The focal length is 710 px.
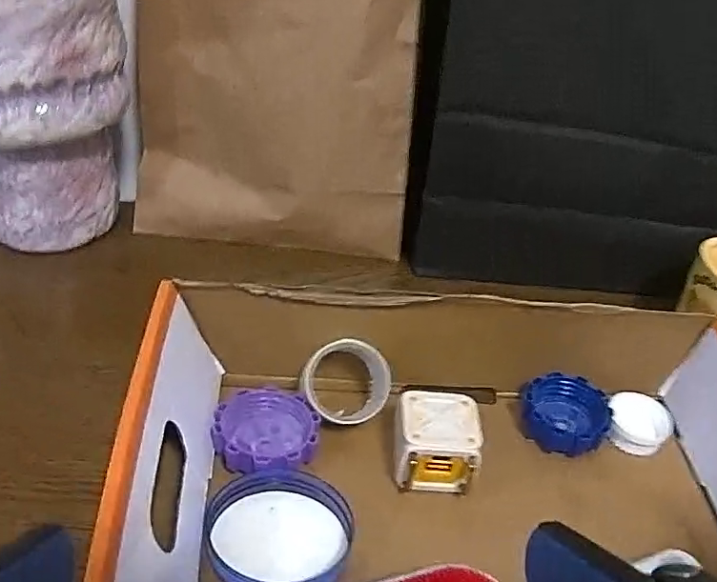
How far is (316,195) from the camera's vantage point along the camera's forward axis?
0.53 m

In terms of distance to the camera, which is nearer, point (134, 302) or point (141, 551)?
point (141, 551)

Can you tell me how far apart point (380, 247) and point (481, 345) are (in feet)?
0.53

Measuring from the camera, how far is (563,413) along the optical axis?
1.271 feet

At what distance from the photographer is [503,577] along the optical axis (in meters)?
0.32

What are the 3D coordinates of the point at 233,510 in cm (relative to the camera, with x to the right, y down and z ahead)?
(-6.0, 10.5, 32.6)

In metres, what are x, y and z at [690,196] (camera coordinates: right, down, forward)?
(0.260, -0.078, 0.513)

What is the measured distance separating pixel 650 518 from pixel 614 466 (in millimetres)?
40

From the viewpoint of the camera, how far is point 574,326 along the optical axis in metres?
0.40

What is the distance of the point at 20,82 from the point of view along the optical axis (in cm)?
42.0

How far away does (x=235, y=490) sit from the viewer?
1.089 feet

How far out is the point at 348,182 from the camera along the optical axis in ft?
1.72

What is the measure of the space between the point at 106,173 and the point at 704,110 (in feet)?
1.49

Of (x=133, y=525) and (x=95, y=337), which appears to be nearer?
(x=133, y=525)

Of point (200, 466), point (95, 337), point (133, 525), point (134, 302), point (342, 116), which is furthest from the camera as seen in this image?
point (342, 116)

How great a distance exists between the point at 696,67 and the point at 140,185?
432 millimetres

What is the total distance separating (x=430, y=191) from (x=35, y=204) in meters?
0.29

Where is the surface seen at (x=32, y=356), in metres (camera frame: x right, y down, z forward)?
(-0.203, 0.039, 0.411)

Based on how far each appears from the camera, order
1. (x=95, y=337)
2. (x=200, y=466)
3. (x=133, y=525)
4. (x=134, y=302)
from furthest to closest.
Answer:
1. (x=134, y=302)
2. (x=95, y=337)
3. (x=200, y=466)
4. (x=133, y=525)

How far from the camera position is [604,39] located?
0.45m

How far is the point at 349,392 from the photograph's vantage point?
0.40 meters

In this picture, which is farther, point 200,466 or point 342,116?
point 342,116

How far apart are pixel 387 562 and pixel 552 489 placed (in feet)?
0.35
